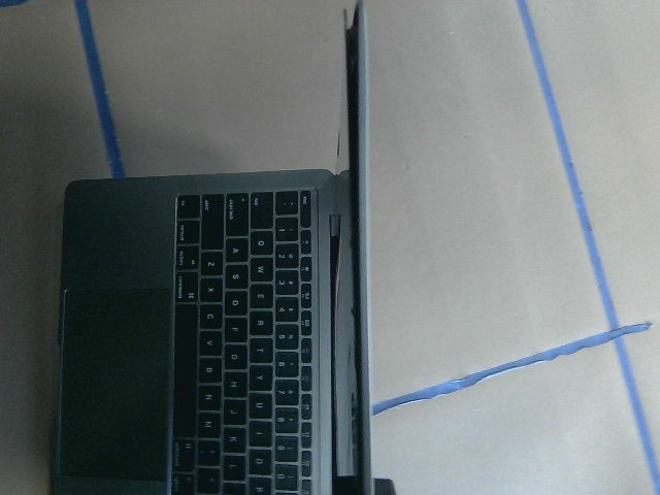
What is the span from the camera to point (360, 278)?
0.12 meters

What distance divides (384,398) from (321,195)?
0.20 meters

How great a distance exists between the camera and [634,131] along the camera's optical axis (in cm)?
47.2

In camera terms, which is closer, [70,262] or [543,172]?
[70,262]

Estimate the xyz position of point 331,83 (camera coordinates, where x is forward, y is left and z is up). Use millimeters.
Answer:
(426, -1, 149)

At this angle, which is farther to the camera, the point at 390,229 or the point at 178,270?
the point at 390,229

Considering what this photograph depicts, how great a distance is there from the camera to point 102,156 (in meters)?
0.39

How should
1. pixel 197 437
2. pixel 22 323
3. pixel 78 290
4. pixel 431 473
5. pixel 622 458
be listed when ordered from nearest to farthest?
pixel 197 437, pixel 78 290, pixel 22 323, pixel 431 473, pixel 622 458

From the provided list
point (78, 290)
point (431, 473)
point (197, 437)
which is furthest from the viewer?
point (431, 473)

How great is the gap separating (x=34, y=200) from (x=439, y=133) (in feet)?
1.13

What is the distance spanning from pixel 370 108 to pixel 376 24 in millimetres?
81

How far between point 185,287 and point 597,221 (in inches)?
14.94

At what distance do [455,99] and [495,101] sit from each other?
40 millimetres

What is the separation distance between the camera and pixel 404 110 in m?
0.43

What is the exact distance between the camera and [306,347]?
11.57 inches

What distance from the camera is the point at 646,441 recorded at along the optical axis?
438 mm

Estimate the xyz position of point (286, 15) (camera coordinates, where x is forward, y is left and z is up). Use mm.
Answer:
(426, 39, 208)

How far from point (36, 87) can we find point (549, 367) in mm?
495

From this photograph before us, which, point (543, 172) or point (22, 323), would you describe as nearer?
point (22, 323)

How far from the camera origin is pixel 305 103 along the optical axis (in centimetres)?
42.0

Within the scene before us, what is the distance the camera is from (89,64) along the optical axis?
1.291 feet

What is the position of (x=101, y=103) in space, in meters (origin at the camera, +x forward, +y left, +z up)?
(0.392, 0.187, 0.120)

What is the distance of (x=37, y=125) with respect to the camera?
0.38 m
